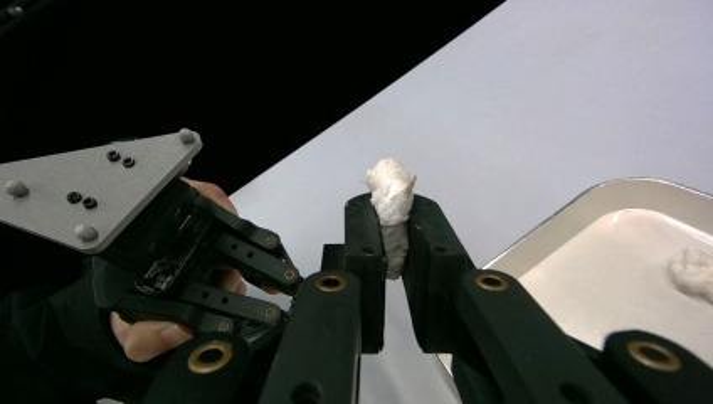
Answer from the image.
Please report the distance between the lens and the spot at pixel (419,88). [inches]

17.6 in

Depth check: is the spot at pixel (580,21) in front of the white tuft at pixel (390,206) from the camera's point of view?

no

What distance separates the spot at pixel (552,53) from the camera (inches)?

14.0 in

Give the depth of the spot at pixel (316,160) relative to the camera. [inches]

17.4 in

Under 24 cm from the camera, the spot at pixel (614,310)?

yes

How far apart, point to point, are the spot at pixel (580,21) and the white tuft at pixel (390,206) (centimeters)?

39.6 cm

